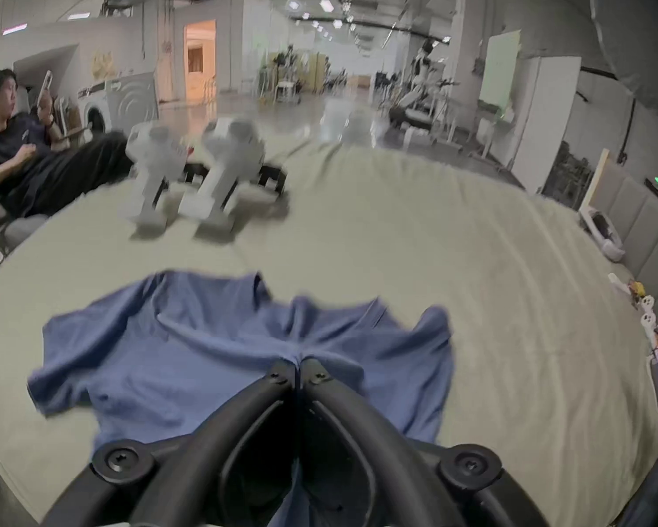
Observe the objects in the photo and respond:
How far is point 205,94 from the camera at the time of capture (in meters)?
4.992

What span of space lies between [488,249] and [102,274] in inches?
28.70

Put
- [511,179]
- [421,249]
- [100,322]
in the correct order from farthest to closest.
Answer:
[511,179], [421,249], [100,322]

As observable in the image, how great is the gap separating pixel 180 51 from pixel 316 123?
489.7 centimetres

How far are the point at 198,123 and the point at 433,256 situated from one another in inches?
166.81

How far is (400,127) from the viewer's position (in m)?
3.407

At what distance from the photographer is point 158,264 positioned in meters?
0.326

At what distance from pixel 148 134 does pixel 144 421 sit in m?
0.413

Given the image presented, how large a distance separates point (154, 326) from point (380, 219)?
1.409ft

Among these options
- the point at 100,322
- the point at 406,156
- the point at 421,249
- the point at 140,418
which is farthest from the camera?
the point at 406,156

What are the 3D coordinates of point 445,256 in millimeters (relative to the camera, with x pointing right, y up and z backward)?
(215, 11, -431)

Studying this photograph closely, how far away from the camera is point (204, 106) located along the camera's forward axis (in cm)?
417.6

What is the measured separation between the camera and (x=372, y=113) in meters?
4.340

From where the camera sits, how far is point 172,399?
19.8cm

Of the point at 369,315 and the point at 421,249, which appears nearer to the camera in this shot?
the point at 369,315

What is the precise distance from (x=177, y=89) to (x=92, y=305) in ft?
24.305

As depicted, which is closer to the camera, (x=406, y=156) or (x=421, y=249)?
(x=421, y=249)

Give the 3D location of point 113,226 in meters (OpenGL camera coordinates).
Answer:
(-0.433, 0.072, -0.375)

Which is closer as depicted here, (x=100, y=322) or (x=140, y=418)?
(x=140, y=418)

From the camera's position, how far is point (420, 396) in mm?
237

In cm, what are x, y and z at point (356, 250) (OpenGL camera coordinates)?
(4.5, 2.1, -40.7)

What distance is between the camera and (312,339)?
0.890 ft

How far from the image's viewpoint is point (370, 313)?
0.310 metres
